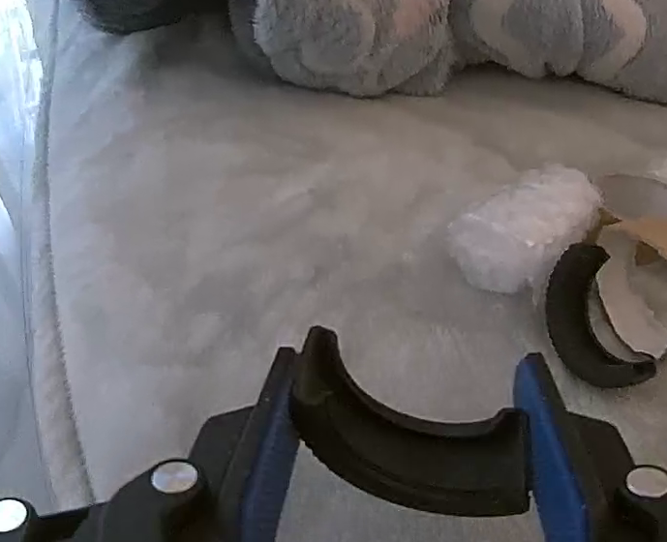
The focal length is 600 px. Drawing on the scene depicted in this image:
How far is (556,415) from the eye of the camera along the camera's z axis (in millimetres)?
94

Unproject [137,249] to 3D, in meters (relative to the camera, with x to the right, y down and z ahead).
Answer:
(-0.075, -0.007, 0.220)

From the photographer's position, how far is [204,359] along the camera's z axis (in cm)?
18.5

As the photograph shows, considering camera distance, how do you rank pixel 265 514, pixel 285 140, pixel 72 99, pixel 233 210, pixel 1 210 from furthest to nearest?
pixel 1 210 → pixel 72 99 → pixel 285 140 → pixel 233 210 → pixel 265 514

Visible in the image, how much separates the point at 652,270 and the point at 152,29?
304 mm

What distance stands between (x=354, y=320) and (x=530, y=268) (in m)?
0.061

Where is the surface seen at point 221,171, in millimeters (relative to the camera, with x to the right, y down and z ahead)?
(-48, -41, 247)

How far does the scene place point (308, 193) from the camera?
239mm

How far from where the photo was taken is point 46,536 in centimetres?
7.4

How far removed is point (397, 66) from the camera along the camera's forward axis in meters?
0.286

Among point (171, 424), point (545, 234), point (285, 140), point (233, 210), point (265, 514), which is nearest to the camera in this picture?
point (265, 514)

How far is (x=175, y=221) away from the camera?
22.8 centimetres

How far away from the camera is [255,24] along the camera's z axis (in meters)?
0.245

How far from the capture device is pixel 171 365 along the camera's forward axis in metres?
0.184

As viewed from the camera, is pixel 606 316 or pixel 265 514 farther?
pixel 606 316

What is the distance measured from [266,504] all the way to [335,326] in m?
0.109

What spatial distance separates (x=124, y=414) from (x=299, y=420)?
0.093 meters

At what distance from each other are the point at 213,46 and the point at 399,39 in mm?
117

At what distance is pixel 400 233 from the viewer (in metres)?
0.226

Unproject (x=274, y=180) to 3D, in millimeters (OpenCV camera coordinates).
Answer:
(-25, -37, 244)

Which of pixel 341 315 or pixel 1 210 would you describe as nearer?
pixel 341 315

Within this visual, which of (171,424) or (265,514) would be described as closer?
(265,514)

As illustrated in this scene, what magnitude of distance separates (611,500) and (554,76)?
323mm
